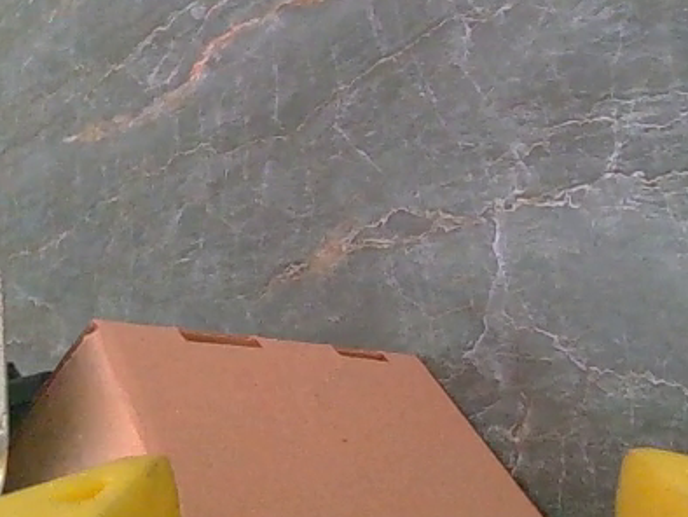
which one is more distant the spot at (x=240, y=34) or the spot at (x=486, y=68)
Tell me briefly.
The spot at (x=240, y=34) lies farther out.

which one is more distant the spot at (x=585, y=140) or the spot at (x=357, y=210)
Tell me briefly.
The spot at (x=357, y=210) lies farther out.

which one is more distant the spot at (x=425, y=514) or the spot at (x=470, y=278)
Tell me briefly.
The spot at (x=470, y=278) lies farther out.

Distance of the spot at (x=543, y=344) from the lens, in centimetres? Tell me briefly.
Looks like 17.5 centimetres.

dist the spot at (x=425, y=514) to the spot at (x=240, y=34), in centimetres? Tell me briefly.
Approximately 20.3 centimetres.

